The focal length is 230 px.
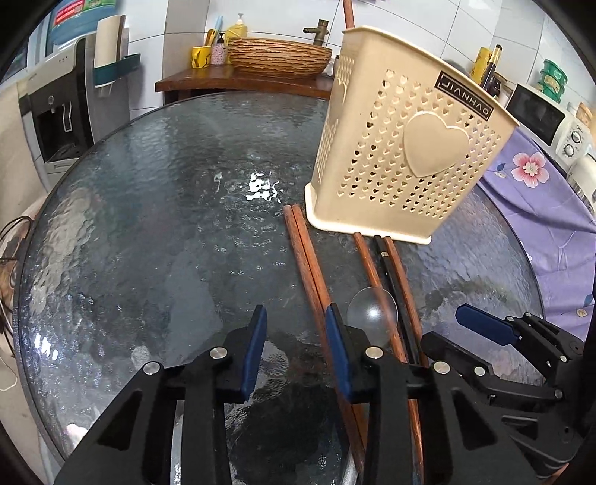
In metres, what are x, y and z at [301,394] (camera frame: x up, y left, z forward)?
(-0.081, -0.002, 0.111)

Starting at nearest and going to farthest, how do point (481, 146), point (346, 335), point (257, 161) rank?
1. point (346, 335)
2. point (481, 146)
3. point (257, 161)

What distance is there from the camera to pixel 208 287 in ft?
0.459

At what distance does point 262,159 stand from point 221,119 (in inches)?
5.77

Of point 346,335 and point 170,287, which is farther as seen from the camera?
point 170,287

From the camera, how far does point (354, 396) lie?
6.4cm

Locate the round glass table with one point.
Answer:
(149,224)

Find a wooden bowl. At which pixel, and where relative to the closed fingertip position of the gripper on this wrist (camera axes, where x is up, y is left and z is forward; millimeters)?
[279,56], offset (630, 54, 381)

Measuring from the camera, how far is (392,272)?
0.561 feet

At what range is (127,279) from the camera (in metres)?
0.128

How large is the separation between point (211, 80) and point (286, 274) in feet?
2.338

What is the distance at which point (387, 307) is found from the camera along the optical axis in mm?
149

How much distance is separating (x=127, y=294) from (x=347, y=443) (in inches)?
6.60

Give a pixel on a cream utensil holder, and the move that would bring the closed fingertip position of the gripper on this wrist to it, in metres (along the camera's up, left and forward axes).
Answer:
(406,149), offset (0.100, -0.071, -0.004)

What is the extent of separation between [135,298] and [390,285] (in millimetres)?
185

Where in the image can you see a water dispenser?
(60, 123)

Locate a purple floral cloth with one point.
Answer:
(540, 194)

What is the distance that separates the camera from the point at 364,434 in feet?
0.296

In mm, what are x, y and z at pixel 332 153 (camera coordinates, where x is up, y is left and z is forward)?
(65, -23, 140)

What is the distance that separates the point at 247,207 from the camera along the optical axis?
19.2 cm

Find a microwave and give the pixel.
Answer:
[548,119]

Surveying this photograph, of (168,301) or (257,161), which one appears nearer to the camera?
(168,301)

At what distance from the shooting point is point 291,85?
0.566 metres
